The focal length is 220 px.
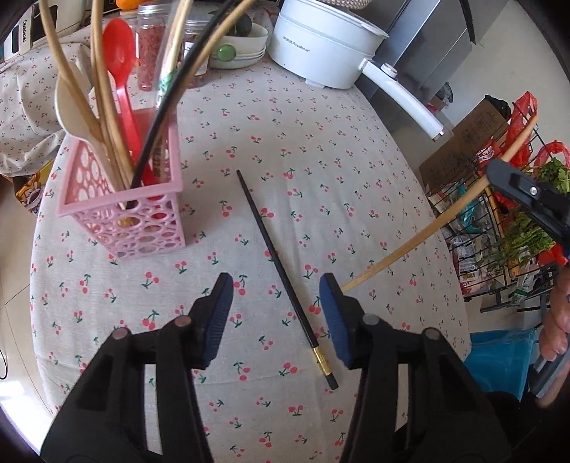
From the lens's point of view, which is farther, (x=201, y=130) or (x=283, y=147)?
(x=283, y=147)

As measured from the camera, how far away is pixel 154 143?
115mm

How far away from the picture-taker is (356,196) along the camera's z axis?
0.907ft

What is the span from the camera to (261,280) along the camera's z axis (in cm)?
19.3

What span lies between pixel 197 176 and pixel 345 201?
0.586ft

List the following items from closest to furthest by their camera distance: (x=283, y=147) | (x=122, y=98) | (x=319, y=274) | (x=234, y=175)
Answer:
(x=122, y=98), (x=319, y=274), (x=234, y=175), (x=283, y=147)

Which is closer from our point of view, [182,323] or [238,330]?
[182,323]

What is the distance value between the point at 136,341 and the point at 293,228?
0.183m

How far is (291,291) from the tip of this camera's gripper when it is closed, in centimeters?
6.9

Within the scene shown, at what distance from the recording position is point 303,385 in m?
0.158

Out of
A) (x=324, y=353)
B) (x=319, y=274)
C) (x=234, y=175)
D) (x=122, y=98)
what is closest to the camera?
(x=122, y=98)

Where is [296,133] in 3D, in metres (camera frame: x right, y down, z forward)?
(0.030, -0.130, 0.296)

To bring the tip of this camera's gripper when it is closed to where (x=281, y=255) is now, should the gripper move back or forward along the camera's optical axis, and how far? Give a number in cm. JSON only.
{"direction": "forward", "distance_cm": 7.9}

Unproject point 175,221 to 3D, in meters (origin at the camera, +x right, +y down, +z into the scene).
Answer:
(-0.068, -0.002, 0.139)

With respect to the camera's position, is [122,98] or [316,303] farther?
[316,303]

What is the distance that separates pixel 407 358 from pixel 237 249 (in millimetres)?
165

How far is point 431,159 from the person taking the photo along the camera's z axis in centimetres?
91.6

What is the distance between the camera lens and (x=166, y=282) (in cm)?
16.6

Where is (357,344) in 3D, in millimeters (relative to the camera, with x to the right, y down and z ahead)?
(31, 45, 70)

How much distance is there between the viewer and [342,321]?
3.07 inches

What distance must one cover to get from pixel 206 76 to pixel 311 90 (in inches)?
7.92

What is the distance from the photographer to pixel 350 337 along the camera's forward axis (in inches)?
2.78

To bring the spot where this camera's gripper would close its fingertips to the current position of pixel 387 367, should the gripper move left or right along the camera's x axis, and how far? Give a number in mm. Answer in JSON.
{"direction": "right", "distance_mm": 35}

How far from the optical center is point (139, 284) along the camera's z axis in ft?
0.514

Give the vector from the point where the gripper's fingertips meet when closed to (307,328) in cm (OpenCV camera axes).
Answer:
(2.9, 5.9, 5.0)

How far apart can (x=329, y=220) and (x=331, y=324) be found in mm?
165

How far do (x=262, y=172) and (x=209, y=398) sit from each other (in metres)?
0.235
